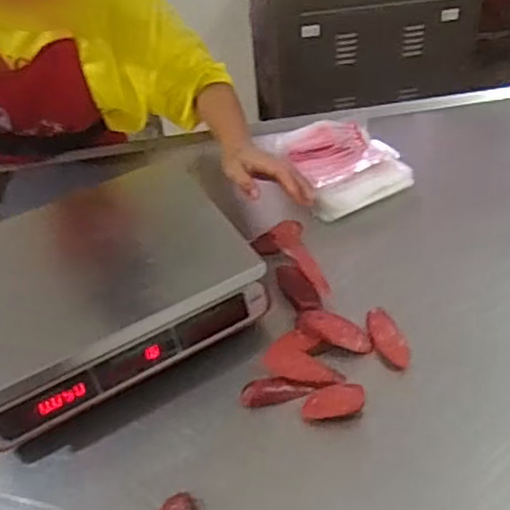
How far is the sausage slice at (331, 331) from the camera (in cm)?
77.9
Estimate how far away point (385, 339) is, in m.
0.779
